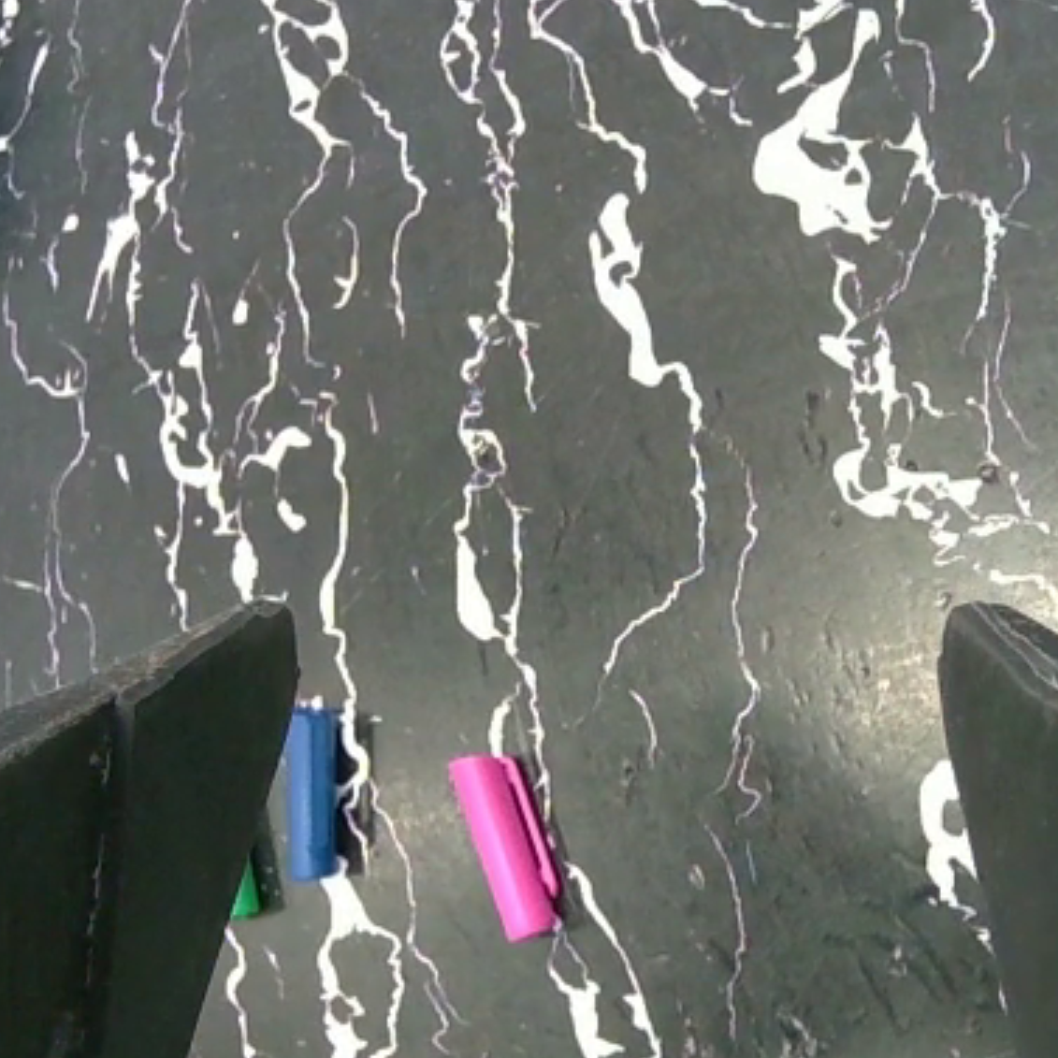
If a robot used the blue-ended pen at (315, 725)'s position as its estimate of where the magenta cap at (489, 784) is, which way would that estimate be off in the image, right or left? left
To slide the magenta cap at (489, 784) horizontally in the image until it touches the blue-ended pen at (315, 725), which way does the magenta cap at (489, 784) move, right or left? left
